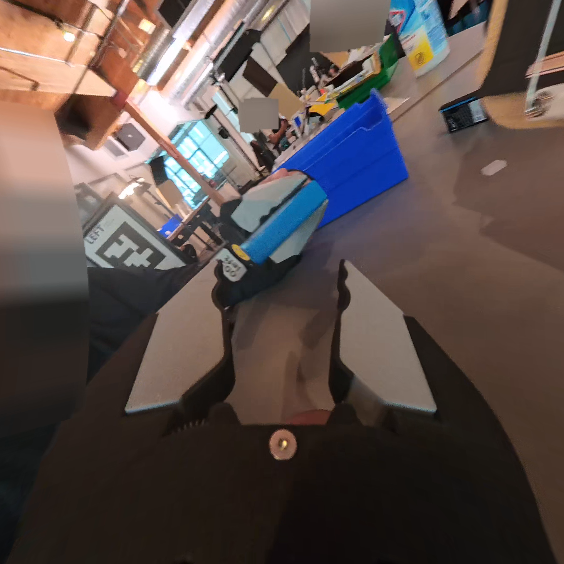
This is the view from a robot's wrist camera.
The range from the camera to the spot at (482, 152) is 11.1 in.
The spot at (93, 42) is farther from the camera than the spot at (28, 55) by 20.3 in.
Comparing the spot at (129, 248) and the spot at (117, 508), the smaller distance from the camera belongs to the spot at (117, 508).
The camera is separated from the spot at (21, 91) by 121.3 in.
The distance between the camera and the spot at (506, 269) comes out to 6.9 in.
